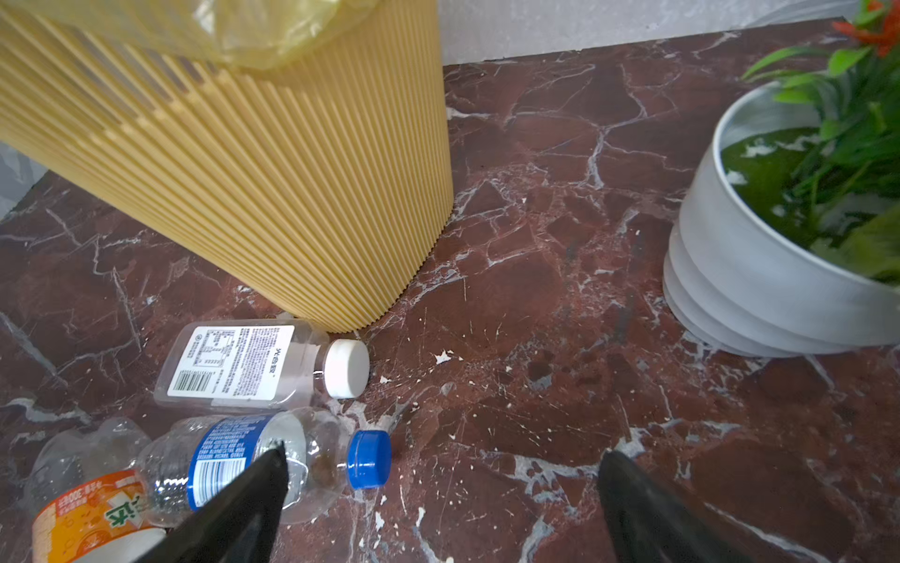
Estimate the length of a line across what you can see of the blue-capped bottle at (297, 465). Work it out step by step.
Real size: about 15.2 cm
Opposite edges: (141, 479), (390, 457)
Apparent size = sqrt((390 - 141)^2 + (479 - 457)^2) = 250 px
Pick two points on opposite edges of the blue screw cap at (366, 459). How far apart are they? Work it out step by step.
Real size: about 2.7 cm
Opposite edges: (347, 459), (391, 459)
Apparent size = 391 - 347 = 44 px
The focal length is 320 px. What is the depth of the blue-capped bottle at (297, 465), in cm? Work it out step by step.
Depth = focal length * real size / apparent size = 320 * 15.2 / 250 = 19.5 cm
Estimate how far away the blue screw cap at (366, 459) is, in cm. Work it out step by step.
Depth = focal length * real size / apparent size = 320 * 2.7 / 44 = 19.6 cm
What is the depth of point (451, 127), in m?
0.382
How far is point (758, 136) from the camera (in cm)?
19.1
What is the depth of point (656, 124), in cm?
32.6
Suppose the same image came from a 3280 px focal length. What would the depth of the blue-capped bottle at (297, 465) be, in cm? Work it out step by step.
Depth = focal length * real size / apparent size = 3280 * 15.2 / 250 = 199.4 cm
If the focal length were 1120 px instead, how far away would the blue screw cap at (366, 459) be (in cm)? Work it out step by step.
Depth = focal length * real size / apparent size = 1120 * 2.7 / 44 = 68.7 cm
